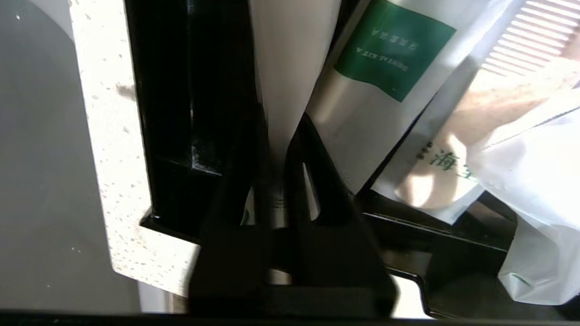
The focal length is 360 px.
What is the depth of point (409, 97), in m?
0.12
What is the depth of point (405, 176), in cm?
15.2
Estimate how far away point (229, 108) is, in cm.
16.5
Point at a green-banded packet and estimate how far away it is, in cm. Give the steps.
Pixel: (394, 48)
Edge pixels: (373, 85), (414, 12)
Size in the image = sqrt((414 - 373)^2 + (85 - 12)^2) = 84 px
Real size: about 2.7 cm
Depth = focal length * real size / size in the image = 360 * 2.7 / 84 = 11.6 cm
